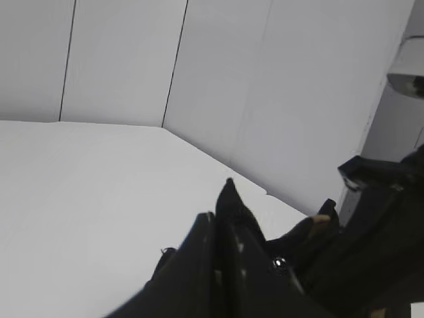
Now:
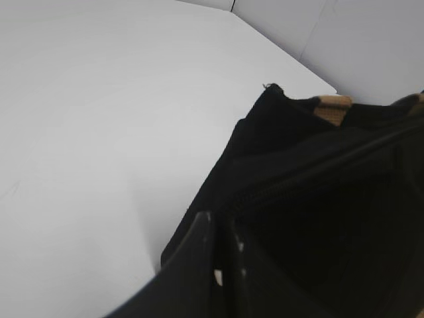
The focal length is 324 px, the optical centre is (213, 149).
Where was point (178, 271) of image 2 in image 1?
on the gripper
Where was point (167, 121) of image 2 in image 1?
[87, 262]
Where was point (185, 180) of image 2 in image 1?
out of view
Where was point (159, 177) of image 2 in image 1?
out of view
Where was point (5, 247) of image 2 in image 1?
out of view
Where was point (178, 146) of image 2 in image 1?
[99, 291]
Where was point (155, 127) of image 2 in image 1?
[73, 273]
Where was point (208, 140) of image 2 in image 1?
[132, 275]
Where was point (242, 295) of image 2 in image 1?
on the gripper
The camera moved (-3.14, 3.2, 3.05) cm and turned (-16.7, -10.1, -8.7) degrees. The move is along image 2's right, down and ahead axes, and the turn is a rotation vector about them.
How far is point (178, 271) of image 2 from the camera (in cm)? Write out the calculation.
Same point in image 1: it moves with the camera, so can't triangulate
Depth by eye ≈ 7.8 cm
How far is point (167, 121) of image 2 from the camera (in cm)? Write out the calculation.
Same point in image 1: (87, 262)
Lens distortion: small
With the camera's turn undone = (87, 262) rotated by (16.7, 10.1, 8.7) degrees = (146, 146)
Disparity in y = 146 - 121 = 25 px
Pixels from centre = 146 - 149 = -3 px
Depth = (focal length · move down - pixels from centre · move ahead) / disparity = (324 · 3.2 - (-3) · 3.05) / 25 = (1036.8 - (-9.15)) / 25 = 1045.95 / 25 = 41.8 cm
